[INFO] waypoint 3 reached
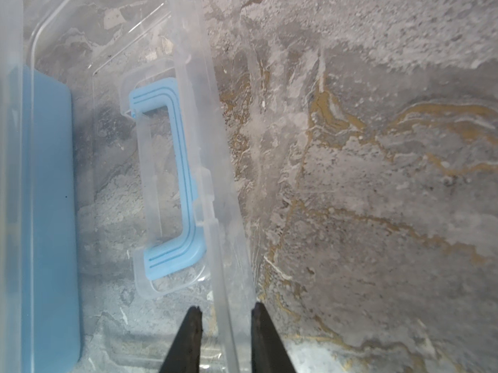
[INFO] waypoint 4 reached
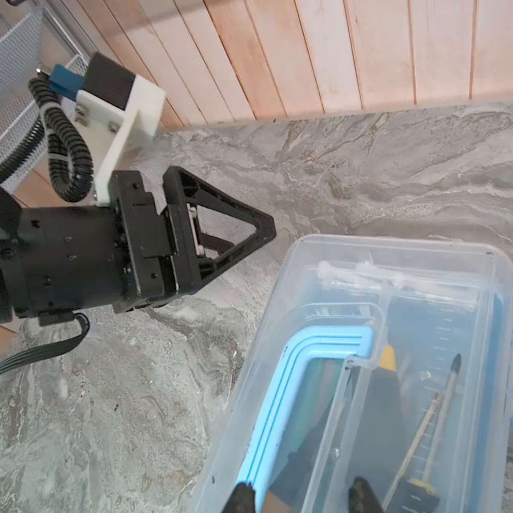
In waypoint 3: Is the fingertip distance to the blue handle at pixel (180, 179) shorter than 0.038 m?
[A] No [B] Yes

[A]

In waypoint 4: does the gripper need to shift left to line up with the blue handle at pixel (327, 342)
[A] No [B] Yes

[A]

